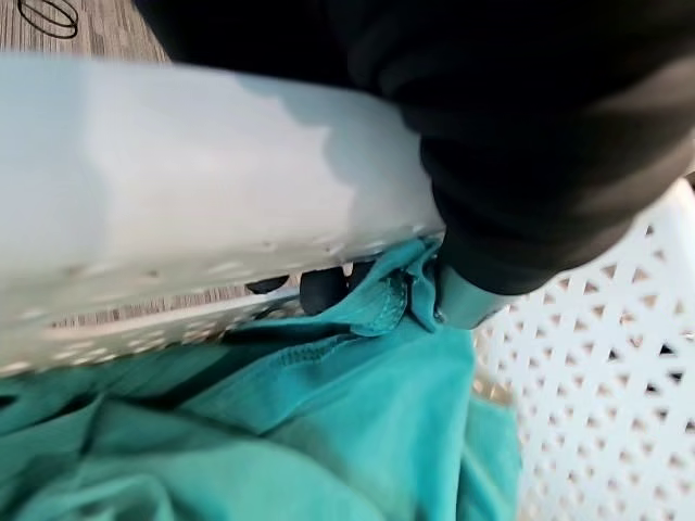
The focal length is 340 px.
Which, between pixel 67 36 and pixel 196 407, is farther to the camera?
pixel 67 36

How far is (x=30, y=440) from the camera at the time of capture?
103mm

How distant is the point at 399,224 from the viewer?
0.080m

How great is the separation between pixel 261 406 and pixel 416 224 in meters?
0.089

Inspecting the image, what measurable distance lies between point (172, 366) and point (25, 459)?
0.155 feet

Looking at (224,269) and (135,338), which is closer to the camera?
(224,269)

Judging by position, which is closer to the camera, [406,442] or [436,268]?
[436,268]

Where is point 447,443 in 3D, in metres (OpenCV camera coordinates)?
(0.036, 0.063, 0.132)

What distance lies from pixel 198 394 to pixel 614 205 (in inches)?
5.53

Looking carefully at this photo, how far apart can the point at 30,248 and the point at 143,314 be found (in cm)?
4.6

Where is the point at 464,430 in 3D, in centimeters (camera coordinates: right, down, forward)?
(4.5, 6.1, 13.8)

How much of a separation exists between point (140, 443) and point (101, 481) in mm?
14

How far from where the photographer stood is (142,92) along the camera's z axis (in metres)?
0.047

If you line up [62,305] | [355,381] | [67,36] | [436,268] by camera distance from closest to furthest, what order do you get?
[62,305] < [436,268] < [355,381] < [67,36]

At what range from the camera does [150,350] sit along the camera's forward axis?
0.425 ft

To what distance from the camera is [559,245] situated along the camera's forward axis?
0.071 meters

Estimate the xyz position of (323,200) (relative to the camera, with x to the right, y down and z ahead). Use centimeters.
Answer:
(-0.6, -1.6, 6.6)

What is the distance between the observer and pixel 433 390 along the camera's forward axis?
0.423ft

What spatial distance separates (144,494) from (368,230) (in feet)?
0.375

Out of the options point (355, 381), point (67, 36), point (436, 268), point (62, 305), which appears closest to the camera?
point (62, 305)

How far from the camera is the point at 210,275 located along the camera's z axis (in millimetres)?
69

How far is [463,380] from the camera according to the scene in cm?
13.2

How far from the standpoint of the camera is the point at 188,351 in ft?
0.445
